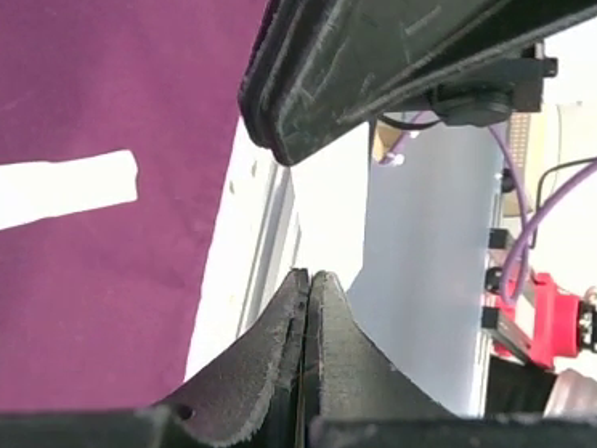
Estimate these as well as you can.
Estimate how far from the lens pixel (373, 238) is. 526 millimetres
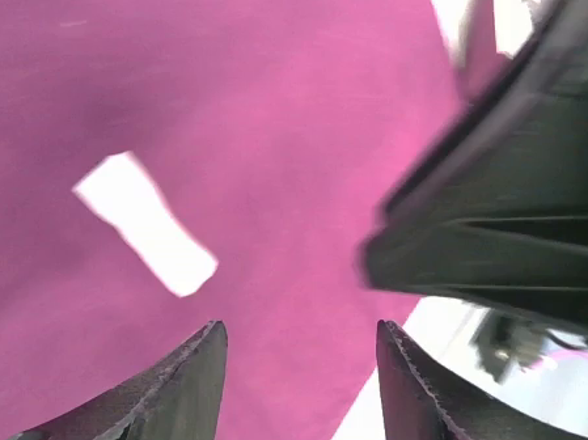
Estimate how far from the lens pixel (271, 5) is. 277 millimetres
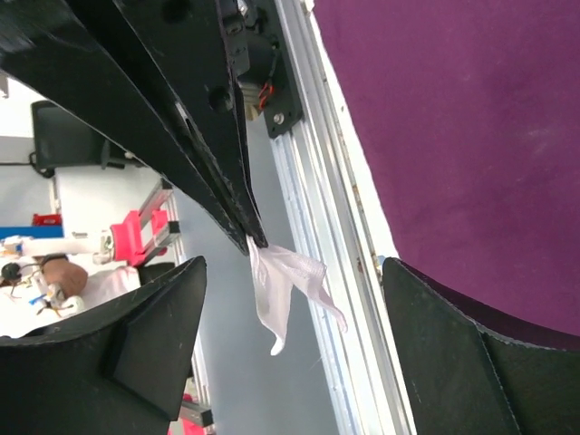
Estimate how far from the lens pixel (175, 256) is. 879 millimetres
